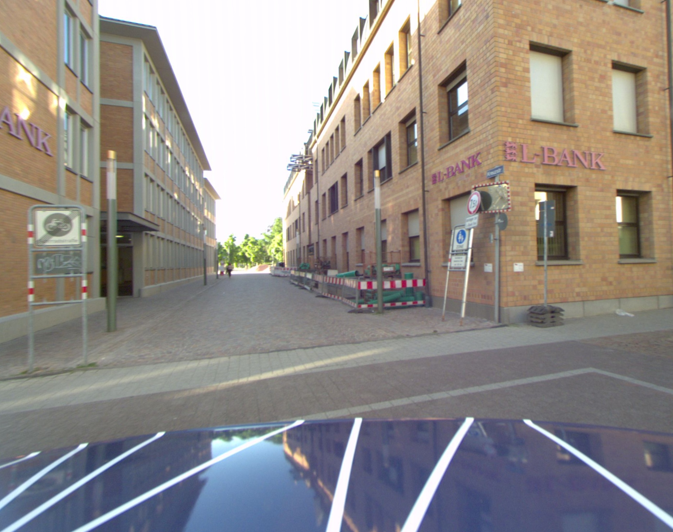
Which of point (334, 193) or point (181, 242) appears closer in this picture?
point (334, 193)

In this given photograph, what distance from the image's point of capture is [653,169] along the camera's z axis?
29.6 feet

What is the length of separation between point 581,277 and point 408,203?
6.08 metres

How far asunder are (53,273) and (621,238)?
1689cm

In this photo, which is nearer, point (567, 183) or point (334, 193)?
point (567, 183)

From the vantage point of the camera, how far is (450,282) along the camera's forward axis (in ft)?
32.3

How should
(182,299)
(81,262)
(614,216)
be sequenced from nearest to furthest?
(614,216) → (81,262) → (182,299)

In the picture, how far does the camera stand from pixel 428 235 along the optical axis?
36.3ft

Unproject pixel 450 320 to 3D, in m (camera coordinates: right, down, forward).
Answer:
(3.27, 1.53, 9.18)

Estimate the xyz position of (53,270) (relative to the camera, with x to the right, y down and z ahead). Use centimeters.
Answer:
(-801, 10, 1003)

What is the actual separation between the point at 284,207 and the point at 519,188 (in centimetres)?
5321

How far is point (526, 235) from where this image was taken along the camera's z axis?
26.0 feet

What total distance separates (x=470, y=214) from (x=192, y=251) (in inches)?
1198

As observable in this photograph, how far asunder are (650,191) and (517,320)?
241 inches

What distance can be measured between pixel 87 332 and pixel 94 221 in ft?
16.4

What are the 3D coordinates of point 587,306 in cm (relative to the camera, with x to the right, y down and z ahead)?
(675, 109, 840)

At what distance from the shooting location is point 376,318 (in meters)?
10.1

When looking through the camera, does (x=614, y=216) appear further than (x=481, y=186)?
Yes

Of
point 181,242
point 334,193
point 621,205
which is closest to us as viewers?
point 621,205

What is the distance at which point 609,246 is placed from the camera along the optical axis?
8622 mm

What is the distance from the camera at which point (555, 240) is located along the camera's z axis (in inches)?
287

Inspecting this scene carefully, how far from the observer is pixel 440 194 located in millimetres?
10238

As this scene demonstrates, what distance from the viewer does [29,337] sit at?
8617 millimetres
